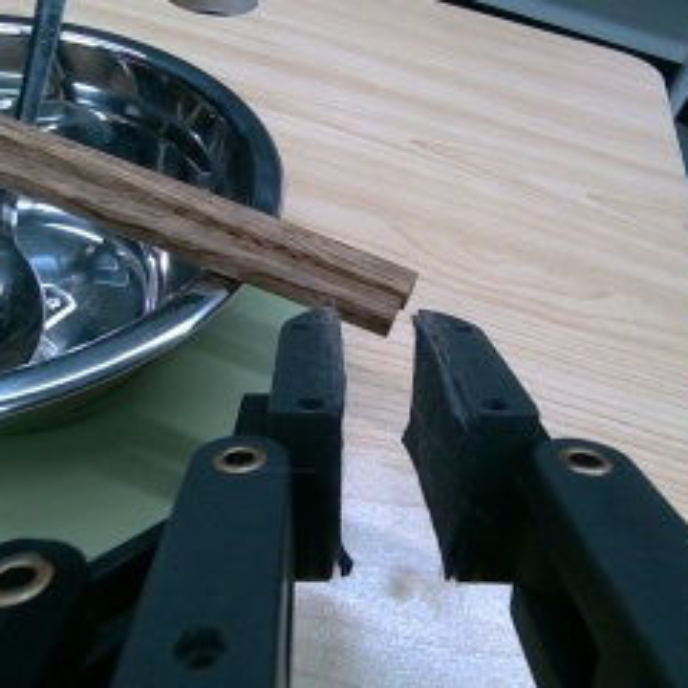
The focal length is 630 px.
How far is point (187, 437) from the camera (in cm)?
14.7
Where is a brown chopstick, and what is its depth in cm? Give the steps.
Location: (253, 247)
Edge pixels: (46, 201), (69, 142)
Span in the image = sqrt((69 - 46)^2 + (201 - 142)^2) = 63 px
Actual span ≈ 1.1 cm
Depth = focal length * actual span / span in the image = 630 * 1.1 / 63 = 11.0 cm
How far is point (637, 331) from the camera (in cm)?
20.5
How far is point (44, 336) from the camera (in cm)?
15.2
